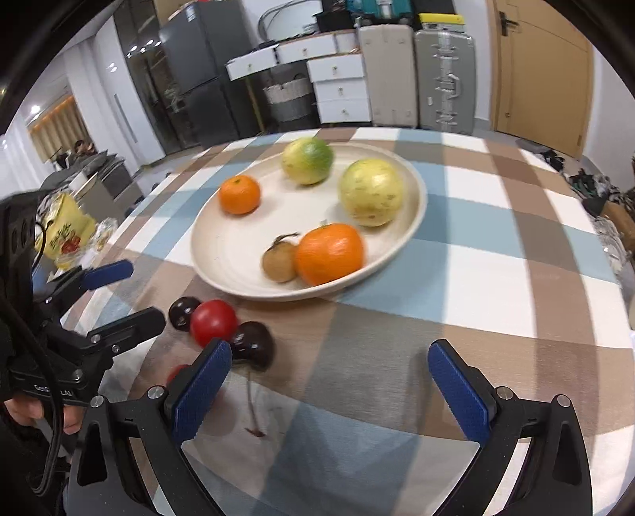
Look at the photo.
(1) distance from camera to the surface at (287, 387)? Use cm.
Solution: 12.2
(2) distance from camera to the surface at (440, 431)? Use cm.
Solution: 9.3
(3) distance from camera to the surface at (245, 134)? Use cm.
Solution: 165.8
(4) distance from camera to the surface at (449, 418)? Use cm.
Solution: 9.5
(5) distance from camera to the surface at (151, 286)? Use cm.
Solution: 19.6
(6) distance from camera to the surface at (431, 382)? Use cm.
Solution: 11.0
